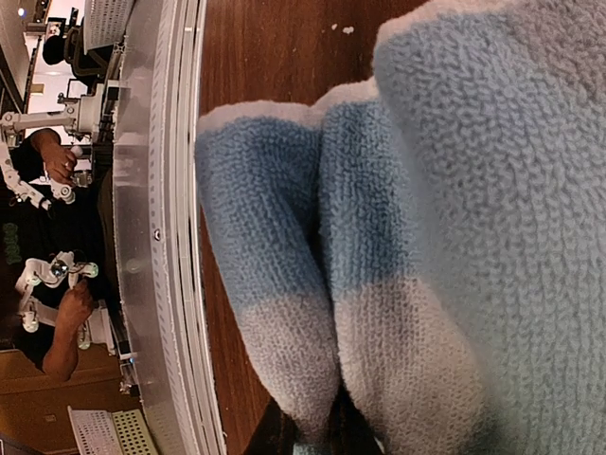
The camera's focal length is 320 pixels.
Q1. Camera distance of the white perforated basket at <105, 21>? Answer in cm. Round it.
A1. Approximately 53 centimeters.

